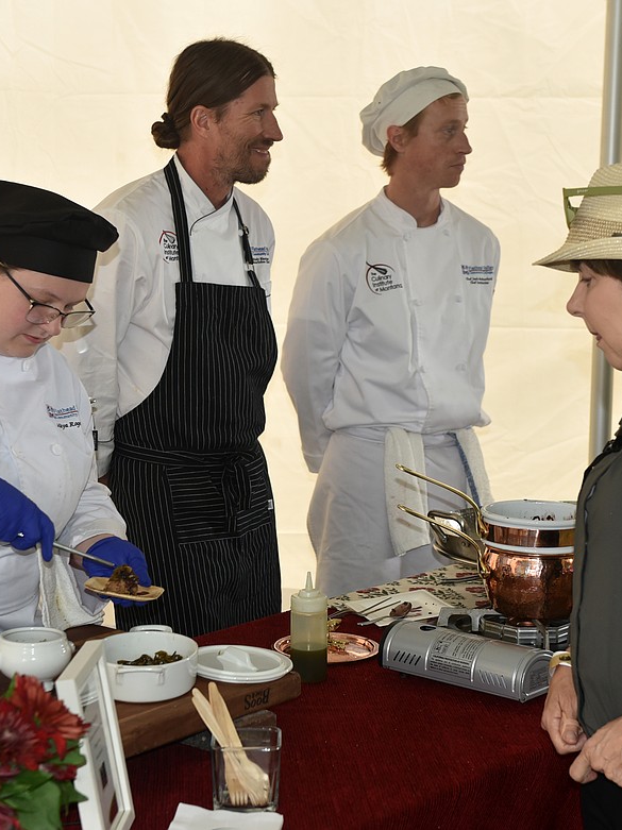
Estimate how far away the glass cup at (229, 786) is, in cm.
146.2
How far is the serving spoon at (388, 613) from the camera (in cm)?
235.2
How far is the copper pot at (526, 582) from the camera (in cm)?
210.2
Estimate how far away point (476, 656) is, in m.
1.96
